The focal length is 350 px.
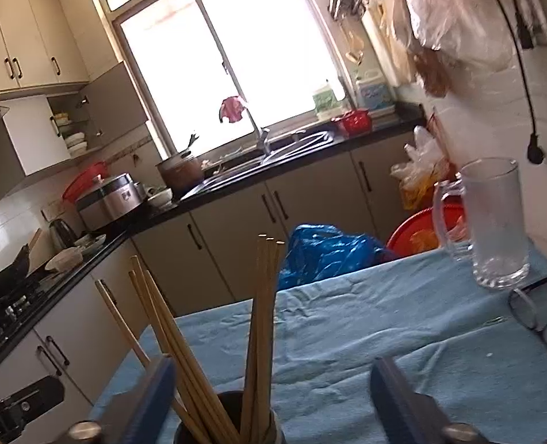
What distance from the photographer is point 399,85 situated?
148.4 centimetres

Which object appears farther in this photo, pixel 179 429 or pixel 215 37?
pixel 215 37

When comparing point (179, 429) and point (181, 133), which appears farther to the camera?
point (181, 133)

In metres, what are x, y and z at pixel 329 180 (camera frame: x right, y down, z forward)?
(0.225, -0.169, 1.422)

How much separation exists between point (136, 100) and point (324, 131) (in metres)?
1.125

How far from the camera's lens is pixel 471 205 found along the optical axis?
0.379 metres

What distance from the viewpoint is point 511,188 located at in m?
0.337

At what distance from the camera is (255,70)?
6.256ft

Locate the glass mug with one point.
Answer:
[496, 227]

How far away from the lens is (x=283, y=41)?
1.825 metres

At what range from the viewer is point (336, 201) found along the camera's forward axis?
144.6 cm

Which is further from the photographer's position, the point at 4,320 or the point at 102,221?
the point at 102,221

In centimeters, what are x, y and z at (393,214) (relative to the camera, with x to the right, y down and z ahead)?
(50.1, -3.8, 142.3)

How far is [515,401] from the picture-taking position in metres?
0.231

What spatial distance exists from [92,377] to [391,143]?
1.466m

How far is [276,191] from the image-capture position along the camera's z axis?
146.9cm

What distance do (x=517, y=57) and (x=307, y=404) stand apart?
61.7cm

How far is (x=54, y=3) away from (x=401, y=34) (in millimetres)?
2211
